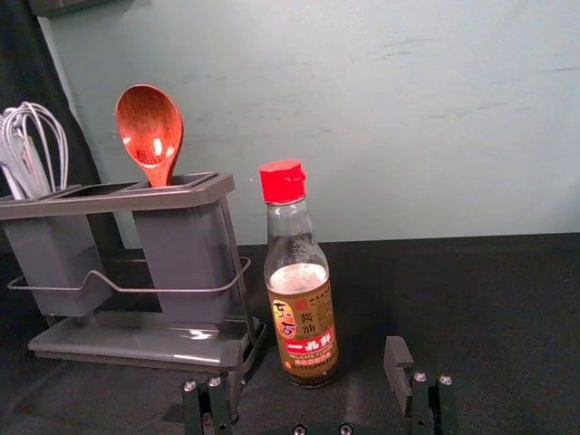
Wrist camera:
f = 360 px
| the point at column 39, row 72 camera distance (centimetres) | 83.3 |
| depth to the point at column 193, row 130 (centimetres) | 86.1 |
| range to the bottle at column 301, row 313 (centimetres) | 25.5 |
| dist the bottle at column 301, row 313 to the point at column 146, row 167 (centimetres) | 18.0 |
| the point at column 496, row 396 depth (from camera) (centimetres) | 25.4 |
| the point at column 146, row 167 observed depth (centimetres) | 30.6 |
